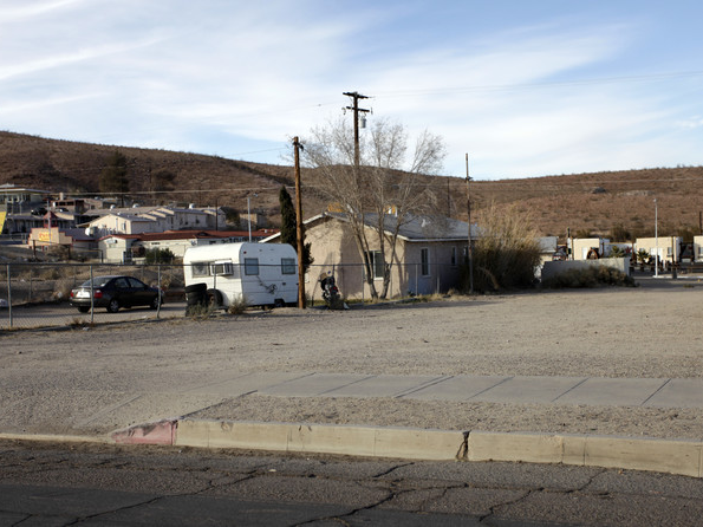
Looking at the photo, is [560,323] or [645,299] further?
[645,299]

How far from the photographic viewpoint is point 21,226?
79.4 m

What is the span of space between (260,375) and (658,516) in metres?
7.68

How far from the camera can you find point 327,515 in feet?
19.5

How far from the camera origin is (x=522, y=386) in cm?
1051

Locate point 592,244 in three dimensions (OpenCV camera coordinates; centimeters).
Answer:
(2173, -176, 7152)

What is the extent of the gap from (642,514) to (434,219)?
3393 centimetres

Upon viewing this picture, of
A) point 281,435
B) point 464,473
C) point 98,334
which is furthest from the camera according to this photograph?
point 98,334

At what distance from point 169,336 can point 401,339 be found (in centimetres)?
636

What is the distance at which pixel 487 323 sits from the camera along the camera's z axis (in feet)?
73.1

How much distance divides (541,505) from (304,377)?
6.38 metres

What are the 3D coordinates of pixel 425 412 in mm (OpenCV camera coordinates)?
(851, 1709, 9066)

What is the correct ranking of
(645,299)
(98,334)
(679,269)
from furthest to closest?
(679,269) > (645,299) > (98,334)

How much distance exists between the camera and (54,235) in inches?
2548

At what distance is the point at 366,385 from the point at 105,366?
18.5ft

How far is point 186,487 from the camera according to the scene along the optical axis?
6.93m

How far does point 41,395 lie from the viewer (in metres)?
11.6

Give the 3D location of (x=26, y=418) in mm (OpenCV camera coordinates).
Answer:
(-4226, 2021, 10289)

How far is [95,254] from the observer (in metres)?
66.0

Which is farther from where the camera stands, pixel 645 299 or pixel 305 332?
pixel 645 299

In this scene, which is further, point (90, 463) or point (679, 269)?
point (679, 269)

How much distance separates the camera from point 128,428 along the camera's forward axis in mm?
9311

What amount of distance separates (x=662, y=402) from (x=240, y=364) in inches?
293
